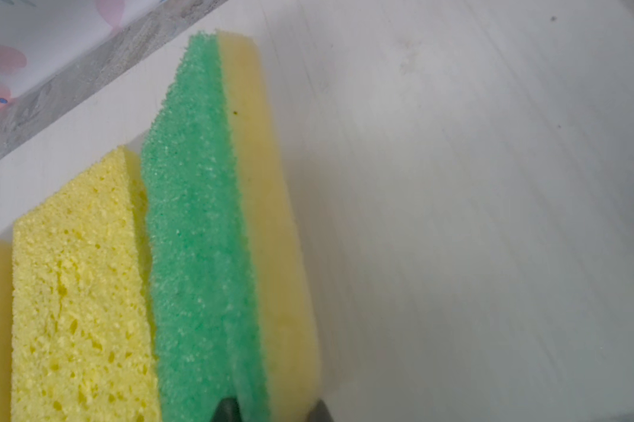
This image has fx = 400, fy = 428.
### Which side of the fingers is the pale yellow sponge at (85, 382) on, and how far over? I need it in cm.
From here, 6.8 cm left.

### Which side of the fingers is the green sponge at (235, 328) on, and how far over? I need it in cm.
From here, 0.7 cm left.

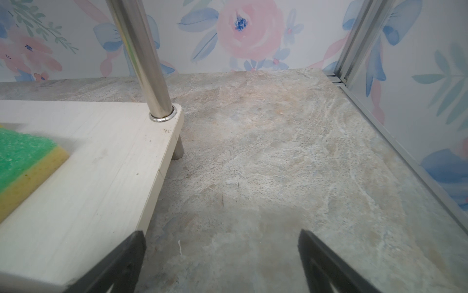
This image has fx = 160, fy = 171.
### Which side of the fingers is the sponge at (31, 156) on, and how far over? I need it in cm.
From here, 14.4 cm left.

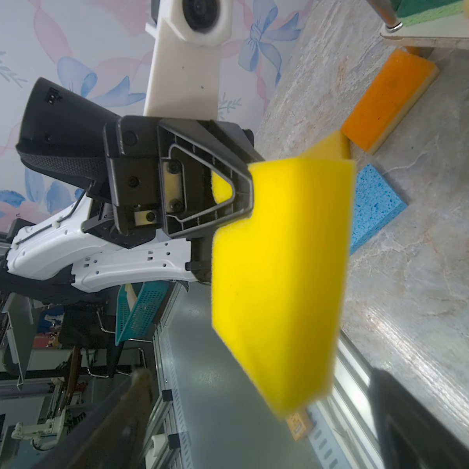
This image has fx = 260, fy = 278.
### Which side of the fingers is the blue sponge at (380, 204) on, and how far over? I need it in cm.
From here, 15.5 cm right.

